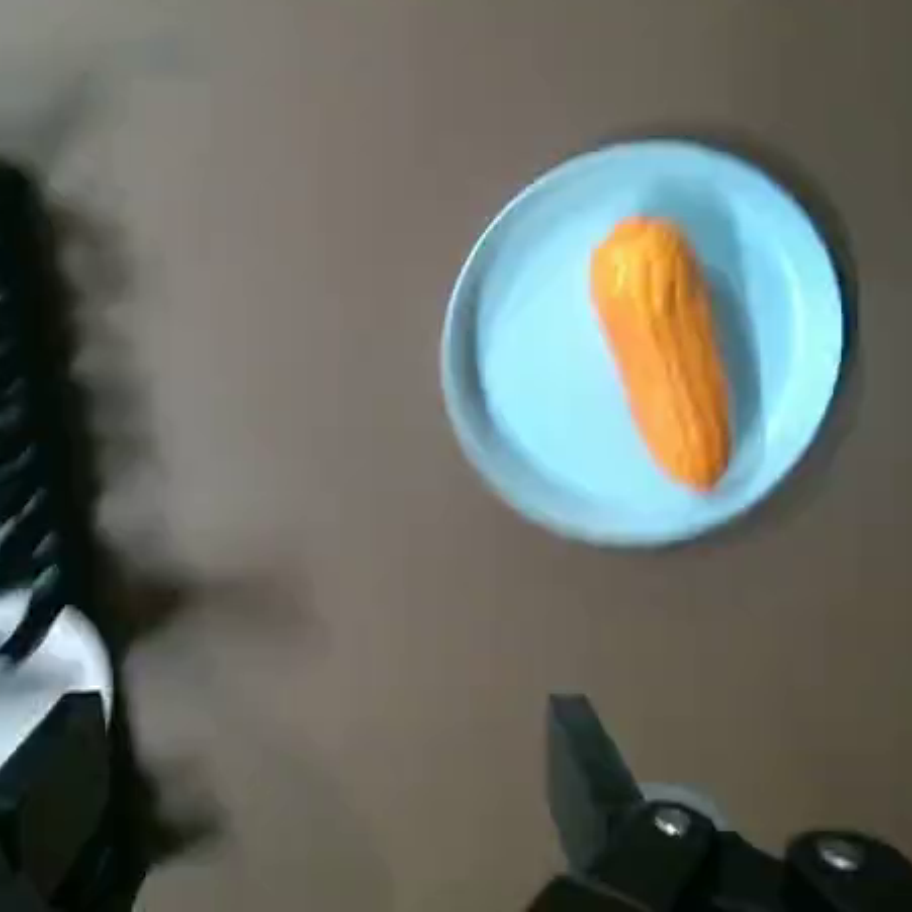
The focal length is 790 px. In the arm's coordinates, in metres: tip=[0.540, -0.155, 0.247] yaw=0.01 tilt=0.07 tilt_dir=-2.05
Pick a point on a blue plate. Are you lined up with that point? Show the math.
Blue plate: pixel (540, 417)
Where the gripper would land: (374, 453)
Error right in the picture ~ 0.082 m
Error up in the picture ~ 0.018 m
Picture right, in the arm's axes = (cos(yaw), sin(yaw)) = (cos(0.01), sin(0.01)) = (1.000, 0.010)
Picture up, in the arm's axes = (-sin(yaw), cos(yaw)) = (-0.010, 1.000)
Move = error right * picture right + error up * picture up = 0.082 * (1.000, 0.010) + 0.018 * (-0.010, 1.000) = (0.082, 0.019) m
Target = tip + move = (0.540, -0.155) + (0.082, 0.019) = (0.622, -0.136) m
Length of the move = sqrt(0.082**2 + 0.019**2) = 0.084 m
Lined up (within 0.02 m)? 0.084 >= 0.02, so no
